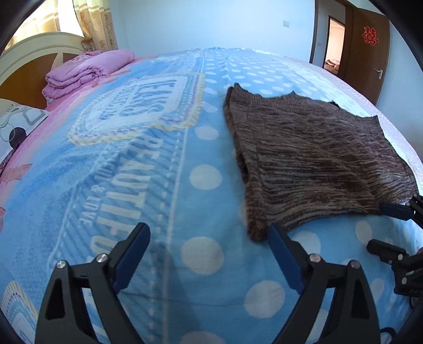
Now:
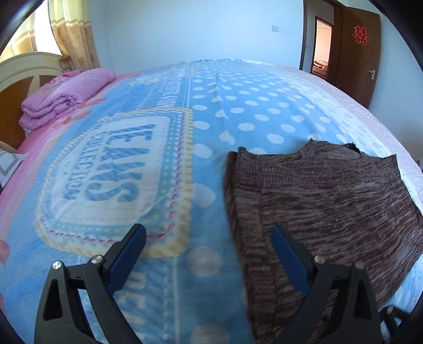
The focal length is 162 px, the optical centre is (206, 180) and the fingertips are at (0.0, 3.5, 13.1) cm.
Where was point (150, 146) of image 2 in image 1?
[173, 89]
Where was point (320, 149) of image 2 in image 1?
[301, 99]
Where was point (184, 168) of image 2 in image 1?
[197, 97]
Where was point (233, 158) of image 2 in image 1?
[230, 90]
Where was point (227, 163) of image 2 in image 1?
[227, 94]
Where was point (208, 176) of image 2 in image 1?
[214, 101]
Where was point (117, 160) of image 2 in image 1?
[147, 97]
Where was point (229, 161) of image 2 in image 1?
[228, 92]
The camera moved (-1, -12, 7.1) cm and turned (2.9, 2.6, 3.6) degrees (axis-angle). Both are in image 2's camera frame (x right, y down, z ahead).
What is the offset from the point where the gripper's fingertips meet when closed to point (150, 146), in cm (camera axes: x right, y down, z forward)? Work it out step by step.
In image 1: (173, 89)
Lens distortion: too large to triangulate
Depth ≈ 23.7 cm
Right of the camera ≈ -8.7 cm
Down from the camera ≈ -5.3 cm
Offset = (right, down, depth) - fingertips = (-8.7, -5.3, 23.7) - (0.0, 3.5, 13.1) = (-8.7, -8.8, 10.6) cm
Between the fingers? no
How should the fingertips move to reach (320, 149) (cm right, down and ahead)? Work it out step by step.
In image 1: (301, 99)
Lens distortion: too large to triangulate
Depth ≈ 21.4 cm
Right of the camera ≈ 18.5 cm
Down from the camera ≈ -5.1 cm
Offset = (right, down, depth) - fingertips = (18.5, -5.1, 21.4) - (0.0, 3.5, 13.1) = (18.5, -8.6, 8.3) cm
Between the fingers? no
